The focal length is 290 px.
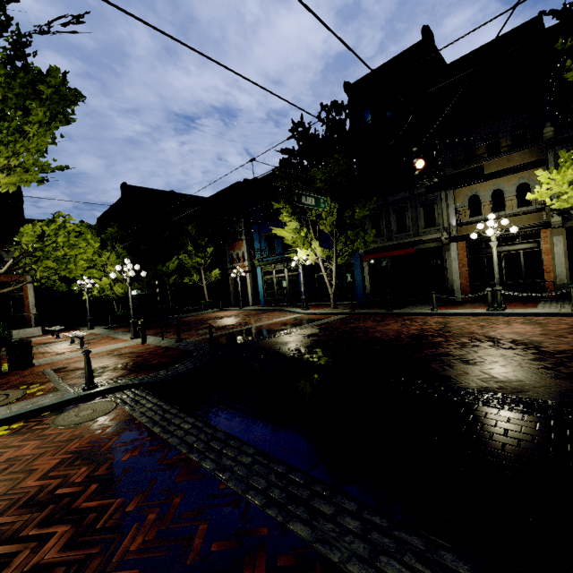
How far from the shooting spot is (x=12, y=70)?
547 cm

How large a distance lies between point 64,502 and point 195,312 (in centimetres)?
2445

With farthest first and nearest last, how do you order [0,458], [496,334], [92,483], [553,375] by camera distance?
1. [496,334]
2. [553,375]
3. [0,458]
4. [92,483]

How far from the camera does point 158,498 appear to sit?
289 cm

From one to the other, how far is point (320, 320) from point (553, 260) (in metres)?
10.6

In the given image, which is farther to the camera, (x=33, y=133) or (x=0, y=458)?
(x=33, y=133)

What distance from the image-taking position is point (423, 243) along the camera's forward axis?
647 inches

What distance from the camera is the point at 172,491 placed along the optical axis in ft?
9.70

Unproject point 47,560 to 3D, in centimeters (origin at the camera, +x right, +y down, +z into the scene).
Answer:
(-192, 221, 230)

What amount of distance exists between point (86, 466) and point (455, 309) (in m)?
13.2

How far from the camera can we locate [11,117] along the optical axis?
4.95m

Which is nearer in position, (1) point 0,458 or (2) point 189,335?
(1) point 0,458

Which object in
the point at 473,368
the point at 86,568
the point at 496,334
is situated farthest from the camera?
the point at 496,334

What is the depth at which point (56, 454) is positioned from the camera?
3938 mm

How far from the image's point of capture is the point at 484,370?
541 cm

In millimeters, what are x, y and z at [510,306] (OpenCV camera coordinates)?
(9094, 817, 11617)

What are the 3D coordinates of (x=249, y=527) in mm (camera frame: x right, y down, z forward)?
(-314, 2041, 2424)

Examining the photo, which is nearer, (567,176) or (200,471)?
(200,471)

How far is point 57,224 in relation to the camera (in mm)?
5961

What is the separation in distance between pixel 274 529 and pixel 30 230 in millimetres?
6719

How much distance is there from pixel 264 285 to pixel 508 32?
21091 mm

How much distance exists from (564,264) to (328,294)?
44.0 ft

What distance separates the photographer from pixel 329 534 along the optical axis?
2.27m
